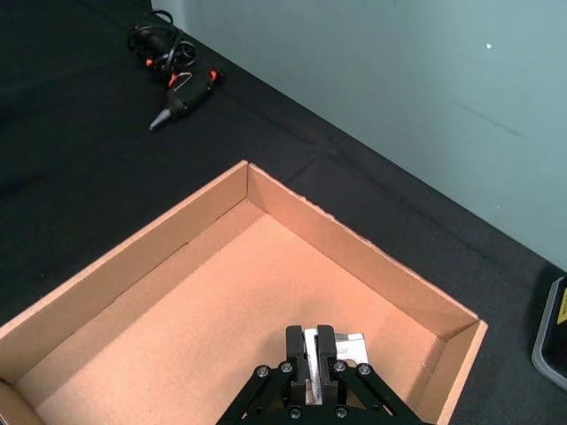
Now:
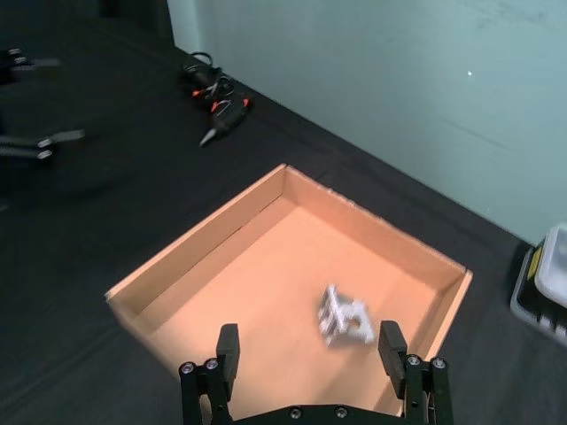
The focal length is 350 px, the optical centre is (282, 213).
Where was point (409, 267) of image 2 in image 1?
[403, 302]
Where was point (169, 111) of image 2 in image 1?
[118, 84]
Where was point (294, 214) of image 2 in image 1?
[259, 224]
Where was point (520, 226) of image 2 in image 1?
[532, 226]
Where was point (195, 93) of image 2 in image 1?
[148, 62]
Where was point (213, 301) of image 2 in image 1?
[137, 350]
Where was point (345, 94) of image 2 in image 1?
[341, 68]
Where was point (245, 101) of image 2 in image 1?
[213, 74]
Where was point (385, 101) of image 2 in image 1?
[387, 77]
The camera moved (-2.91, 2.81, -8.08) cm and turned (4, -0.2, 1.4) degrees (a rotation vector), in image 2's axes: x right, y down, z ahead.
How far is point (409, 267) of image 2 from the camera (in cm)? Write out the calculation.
In image 1: (403, 302)
Lens distortion: small
Without the rotation = (403, 302) rotated by (-4, 0.2, -1.4) degrees = (409, 326)
Parallax in y = 326 - 267 = 59 px
Pixels from centre = 326 - 213 = 113 px
Depth = (focal length × move down - pixels from centre × move ahead) / parallax = (350 × 2.81 - 113 × (-8.08)) / 59 = (983.5 - (-913.04)) / 59 = 1896.54 / 59 = 32.1 cm
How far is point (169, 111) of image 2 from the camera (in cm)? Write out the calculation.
In image 1: (118, 84)
Lens distortion: small
Without the rotation = (118, 84) rotated by (-4, 0.2, -1.4) degrees = (120, 115)
Parallax in x = 120 - 169 = -49 px
Pixels from centre = 120 - 282 = -162 px
Depth = (focal length × move right - pixels from centre × move ahead) / parallax = (350 × (-2.91) - (-162) × (-8.08)) / (-49) = (-1018.5 - 1308.96) / (-49) = -2327.46 / (-49) = 47.5 cm
